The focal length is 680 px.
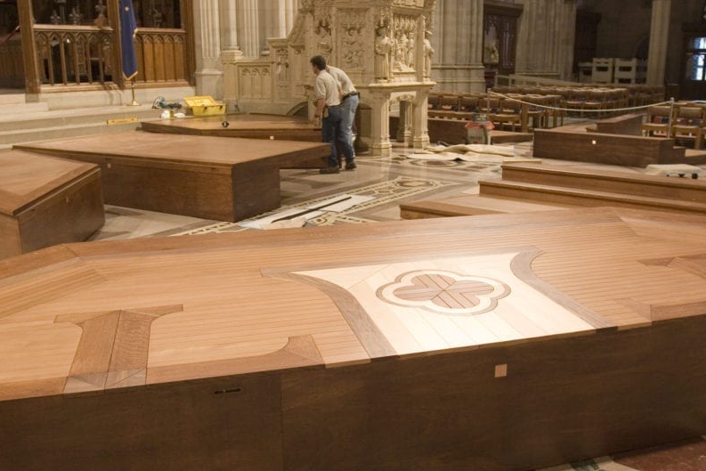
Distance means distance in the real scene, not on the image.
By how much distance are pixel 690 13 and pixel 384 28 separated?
2035cm

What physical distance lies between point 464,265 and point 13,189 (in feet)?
11.9

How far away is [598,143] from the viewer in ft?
31.3

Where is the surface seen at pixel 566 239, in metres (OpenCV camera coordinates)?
(1.05, 0.02, 3.34)

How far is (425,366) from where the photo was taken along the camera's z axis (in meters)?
2.11

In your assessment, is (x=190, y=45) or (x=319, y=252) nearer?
(x=319, y=252)

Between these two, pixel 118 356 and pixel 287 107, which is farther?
pixel 287 107

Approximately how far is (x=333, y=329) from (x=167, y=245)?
1.31 meters

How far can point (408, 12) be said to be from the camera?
32.5ft

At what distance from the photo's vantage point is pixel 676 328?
7.75 ft

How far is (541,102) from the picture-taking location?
42.9ft

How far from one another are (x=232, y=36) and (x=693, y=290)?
33.3 ft

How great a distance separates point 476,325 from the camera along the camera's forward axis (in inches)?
88.6

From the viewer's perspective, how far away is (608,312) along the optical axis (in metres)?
2.36

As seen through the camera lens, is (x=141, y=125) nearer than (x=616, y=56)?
Yes

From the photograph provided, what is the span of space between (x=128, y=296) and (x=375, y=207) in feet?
13.7

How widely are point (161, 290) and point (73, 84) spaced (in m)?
8.70

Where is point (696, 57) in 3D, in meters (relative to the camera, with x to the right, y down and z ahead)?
(12.83, -6.65, 25.04)

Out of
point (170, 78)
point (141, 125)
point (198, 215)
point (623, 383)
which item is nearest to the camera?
point (623, 383)

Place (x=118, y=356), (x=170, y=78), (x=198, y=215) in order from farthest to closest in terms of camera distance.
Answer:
(x=170, y=78) > (x=198, y=215) > (x=118, y=356)

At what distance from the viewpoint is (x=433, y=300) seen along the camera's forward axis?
2.49m

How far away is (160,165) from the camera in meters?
6.35

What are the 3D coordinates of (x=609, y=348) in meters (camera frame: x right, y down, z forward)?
(0.87, 0.38, 2.30)
